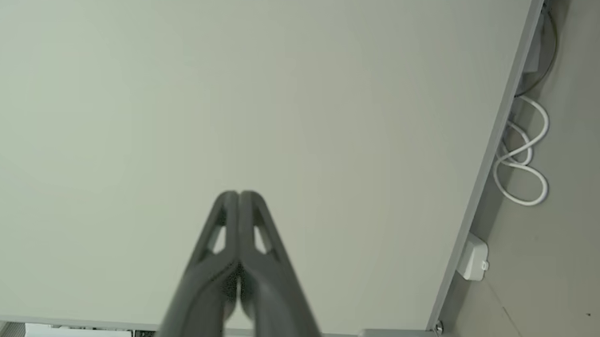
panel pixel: (174, 98)
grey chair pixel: not in the image
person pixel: not in the image
